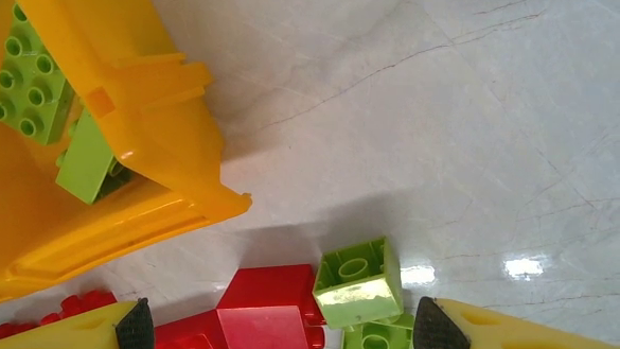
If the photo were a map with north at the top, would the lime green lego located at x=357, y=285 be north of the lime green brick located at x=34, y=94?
no
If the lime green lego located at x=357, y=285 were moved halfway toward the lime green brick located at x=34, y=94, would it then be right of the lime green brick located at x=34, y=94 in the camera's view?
yes
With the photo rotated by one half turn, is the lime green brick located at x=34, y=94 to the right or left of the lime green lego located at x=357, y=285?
right
